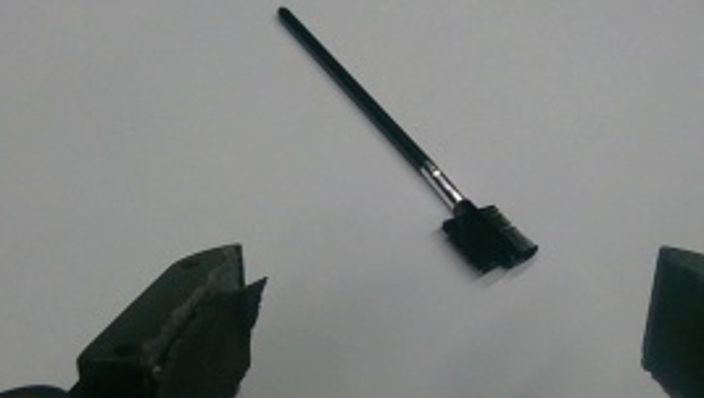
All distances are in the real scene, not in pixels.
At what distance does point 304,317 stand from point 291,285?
0.012 meters

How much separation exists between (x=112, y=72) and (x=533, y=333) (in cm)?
19.3

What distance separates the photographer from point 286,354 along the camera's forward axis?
16.0 cm

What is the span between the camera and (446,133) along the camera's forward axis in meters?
0.228

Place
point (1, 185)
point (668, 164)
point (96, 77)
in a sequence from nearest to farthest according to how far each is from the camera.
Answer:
point (1, 185) < point (668, 164) < point (96, 77)

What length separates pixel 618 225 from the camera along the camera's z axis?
0.198m

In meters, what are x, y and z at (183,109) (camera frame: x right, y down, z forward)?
(-0.065, -0.034, 0.231)

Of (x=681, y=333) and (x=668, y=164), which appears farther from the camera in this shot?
(x=668, y=164)

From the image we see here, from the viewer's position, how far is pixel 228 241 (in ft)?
0.615

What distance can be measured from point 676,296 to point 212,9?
9.78 inches

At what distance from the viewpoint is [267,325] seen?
0.167 meters

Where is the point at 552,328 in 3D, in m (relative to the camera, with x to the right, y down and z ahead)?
(0.061, 0.040, 0.168)

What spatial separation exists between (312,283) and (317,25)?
14.5cm

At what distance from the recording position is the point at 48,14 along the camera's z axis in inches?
10.65

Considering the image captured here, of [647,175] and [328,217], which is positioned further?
[647,175]

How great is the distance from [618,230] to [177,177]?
15.6cm

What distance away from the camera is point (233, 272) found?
3.69 inches

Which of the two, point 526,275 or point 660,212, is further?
point 660,212

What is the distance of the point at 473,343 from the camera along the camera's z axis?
0.165m

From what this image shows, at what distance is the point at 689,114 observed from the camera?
24.2cm

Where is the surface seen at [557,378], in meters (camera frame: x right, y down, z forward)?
(0.059, 0.052, 0.157)

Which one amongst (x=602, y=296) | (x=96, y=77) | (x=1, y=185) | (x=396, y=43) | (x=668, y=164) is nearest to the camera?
(x=602, y=296)

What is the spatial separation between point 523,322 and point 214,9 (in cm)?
20.4
